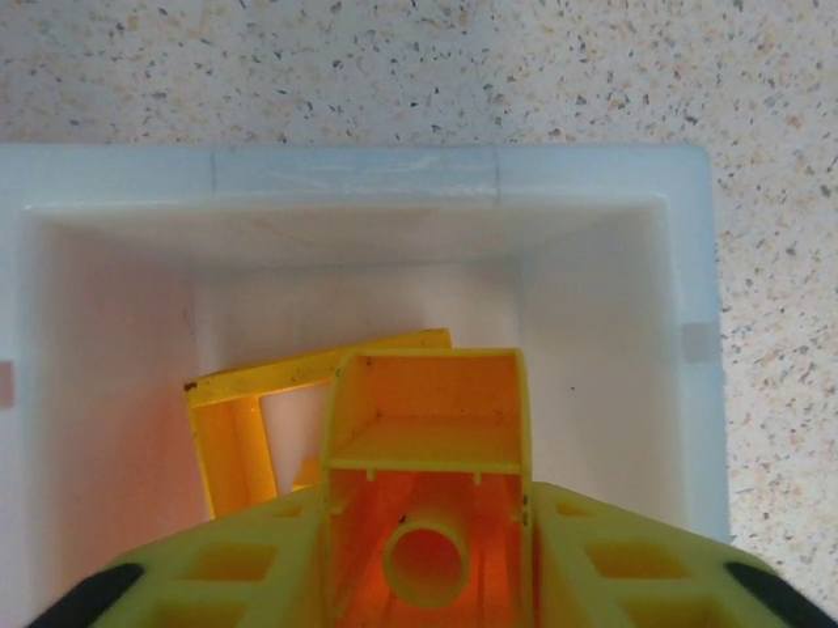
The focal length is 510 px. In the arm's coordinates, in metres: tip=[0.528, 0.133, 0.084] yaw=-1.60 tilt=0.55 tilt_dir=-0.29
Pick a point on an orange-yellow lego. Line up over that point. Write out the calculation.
Orange-yellow lego: pixel (426, 431)
Going straight down, the gripper lands at: (428, 509)
Offset right in the picture ≈ 0.000 m
Offset up in the picture ≈ 0.015 m
Picture right, in the arm's axes = (cos(yaw), sin(yaw)) = (cos(-1.60), sin(-1.60)) = (-0.029, -1.000)
Picture up, in the arm's axes = (-sin(yaw), cos(yaw)) = (1.000, -0.029)
Move = offset right * picture right + offset up * picture up = 0.000 * (-0.029, -1.000) + 0.015 * (1.000, -0.029) = (0.015, 0.000) m
Target = tip + move = (0.528, 0.133) + (0.015, 0.000) = (0.543, 0.133) m
Distance to move = sqrt(0.015^2 + 0.000^2) = 0.015 m
Lined up already (within 0.02 m)? 0.015 < 0.02, so yes
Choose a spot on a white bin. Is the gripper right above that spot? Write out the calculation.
White bin: pixel (354, 170)
Going straight down, the gripper lands at: (428, 509)
Offset right in the picture ≈ -0.014 m
Offset up in the picture ≈ 0.058 m
Picture right, in the arm's axes = (cos(yaw), sin(yaw)) = (cos(-1.60), sin(-1.60)) = (-0.029, -1.000)
Picture up, in the arm's axes = (-sin(yaw), cos(yaw)) = (1.000, -0.029)
Move = offset right * picture right + offset up * picture up = -0.014 * (-0.029, -1.000) + 0.058 * (1.000, -0.029) = (0.058, 0.012) m
Target = tip + move = (0.528, 0.133) + (0.058, 0.012) = (0.586, 0.145) m
Distance to move = sqrt(0.058^2 + 0.012^2) = 0.059 m
Lined up (within 0.02 m)? 0.059 >= 0.02, so no
